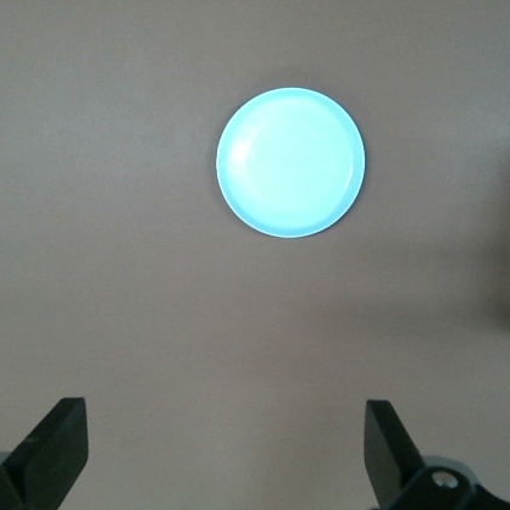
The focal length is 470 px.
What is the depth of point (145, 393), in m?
0.674
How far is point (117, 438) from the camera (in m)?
0.688
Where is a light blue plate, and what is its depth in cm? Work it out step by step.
Location: (290, 156)
Edge pixels: (290, 88), (290, 237)
Size in pixels = 237 - 88 = 149 px
Actual size ≈ 18.6 cm
Depth = focal length × actual size / size in pixels = 470 × 18.6 / 149 = 58.7 cm
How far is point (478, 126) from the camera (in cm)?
58.7
